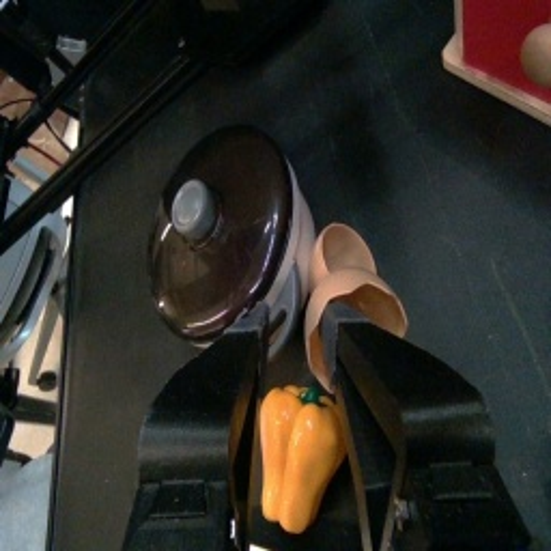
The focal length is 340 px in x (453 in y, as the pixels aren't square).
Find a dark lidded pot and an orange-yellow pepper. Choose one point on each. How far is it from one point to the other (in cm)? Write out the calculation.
Dark lidded pot: at (218, 255), depth ≈ 20.1 cm
Orange-yellow pepper: at (302, 453), depth ≈ 17.8 cm
Gap in the image plane ≈ 9.3 cm
Depth gap = 20.1 − 17.8 = 2.3 cm
Total distance = √(gap in the image plane² + depth gap²) = √(9.3² + 2.3²) = 9.6 cm
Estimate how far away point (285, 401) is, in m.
0.190
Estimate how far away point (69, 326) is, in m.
0.379
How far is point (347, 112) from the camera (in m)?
0.279
